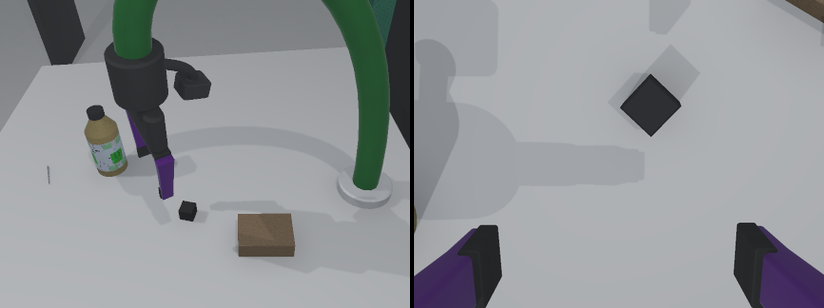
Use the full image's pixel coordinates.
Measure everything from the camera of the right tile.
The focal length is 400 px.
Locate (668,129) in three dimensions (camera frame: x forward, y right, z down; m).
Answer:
(0.245, 0.031, -0.015)

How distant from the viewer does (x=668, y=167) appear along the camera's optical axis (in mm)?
251

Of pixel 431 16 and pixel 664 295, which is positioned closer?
pixel 431 16

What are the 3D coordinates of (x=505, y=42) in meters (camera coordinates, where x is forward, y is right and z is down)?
(0.242, -0.069, -0.068)

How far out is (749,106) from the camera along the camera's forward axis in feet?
0.777

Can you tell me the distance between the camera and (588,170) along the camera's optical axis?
0.843 feet

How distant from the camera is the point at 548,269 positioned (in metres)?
0.278

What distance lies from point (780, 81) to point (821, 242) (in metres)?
0.107

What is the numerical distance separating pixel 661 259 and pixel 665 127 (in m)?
0.090

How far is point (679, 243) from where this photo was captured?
263 mm

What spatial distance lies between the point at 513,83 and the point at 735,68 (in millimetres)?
135

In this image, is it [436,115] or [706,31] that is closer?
[706,31]

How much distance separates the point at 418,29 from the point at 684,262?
226mm

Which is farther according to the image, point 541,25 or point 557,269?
point 557,269

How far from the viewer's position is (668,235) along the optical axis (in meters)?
0.262

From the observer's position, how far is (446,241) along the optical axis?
280 millimetres

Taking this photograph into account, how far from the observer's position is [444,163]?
10.45 inches
